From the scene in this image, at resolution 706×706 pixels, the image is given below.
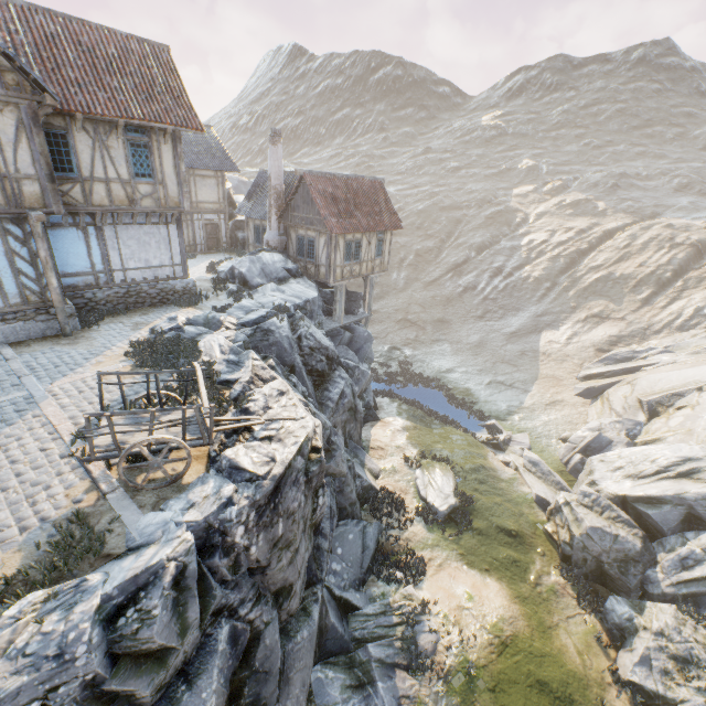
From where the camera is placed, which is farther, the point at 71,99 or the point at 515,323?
the point at 515,323

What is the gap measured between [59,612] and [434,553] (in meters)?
12.9

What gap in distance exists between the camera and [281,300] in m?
17.1

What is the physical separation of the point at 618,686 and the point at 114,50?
2750cm

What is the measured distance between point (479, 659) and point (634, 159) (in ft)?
281

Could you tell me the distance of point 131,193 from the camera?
13.5m

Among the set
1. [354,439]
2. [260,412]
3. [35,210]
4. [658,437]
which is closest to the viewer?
[260,412]

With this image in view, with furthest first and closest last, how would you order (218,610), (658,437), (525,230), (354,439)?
1. (525,230)
2. (658,437)
3. (354,439)
4. (218,610)

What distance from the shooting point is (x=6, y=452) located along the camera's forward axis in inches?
287

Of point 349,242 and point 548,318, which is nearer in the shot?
point 349,242

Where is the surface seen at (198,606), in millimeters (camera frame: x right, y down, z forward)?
(-2453, 4006, 5586)

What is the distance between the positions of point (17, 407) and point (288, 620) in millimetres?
8344

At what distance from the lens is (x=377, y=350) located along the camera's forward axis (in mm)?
35812

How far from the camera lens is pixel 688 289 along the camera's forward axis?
33.2 m

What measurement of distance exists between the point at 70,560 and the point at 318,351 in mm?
11915

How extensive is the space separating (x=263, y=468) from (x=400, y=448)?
14.6 meters

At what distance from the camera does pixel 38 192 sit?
10.8 m

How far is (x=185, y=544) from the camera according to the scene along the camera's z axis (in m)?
5.63

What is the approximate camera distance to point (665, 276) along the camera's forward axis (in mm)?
35375

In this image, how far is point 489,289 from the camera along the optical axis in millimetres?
41500

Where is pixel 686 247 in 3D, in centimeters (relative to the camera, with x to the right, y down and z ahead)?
(3539, -1117, 3744)

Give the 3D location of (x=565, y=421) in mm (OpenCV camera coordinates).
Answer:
(15227, 4944, 25312)
